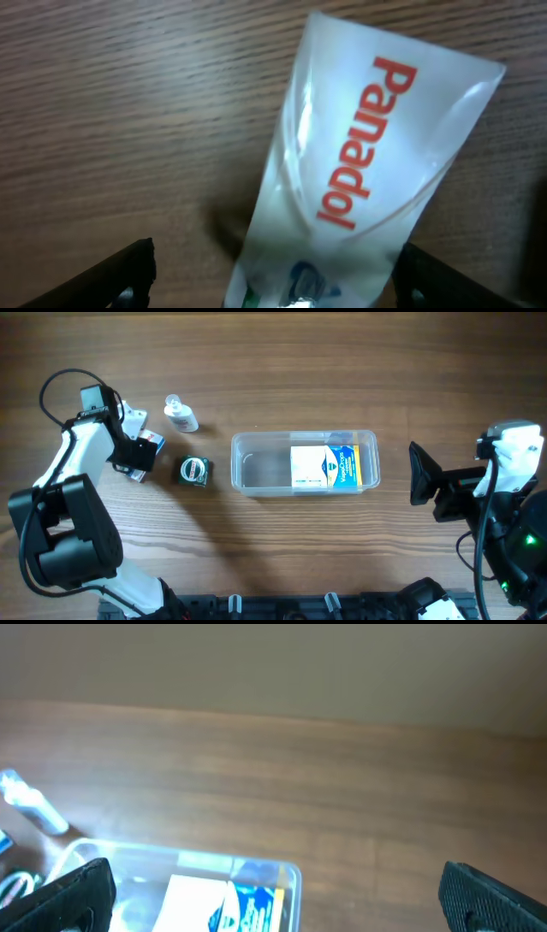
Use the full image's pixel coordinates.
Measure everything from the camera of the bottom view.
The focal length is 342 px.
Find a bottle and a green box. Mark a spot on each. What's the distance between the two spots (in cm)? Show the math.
Bottle: pixel (29, 801), depth ≈ 51.2 cm
Green box: pixel (12, 889), depth ≈ 48.9 cm
Offset in the image plane ≈ 12.3 cm
Depth offset = 51.2 − 48.9 = 2.3 cm
Total distance = √(offset in the image plane² + depth offset²) = √(12.3² + 2.3²) = 12.5 cm
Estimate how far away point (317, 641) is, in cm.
62.7
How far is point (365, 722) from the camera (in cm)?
76.0
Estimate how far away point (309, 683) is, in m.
0.700
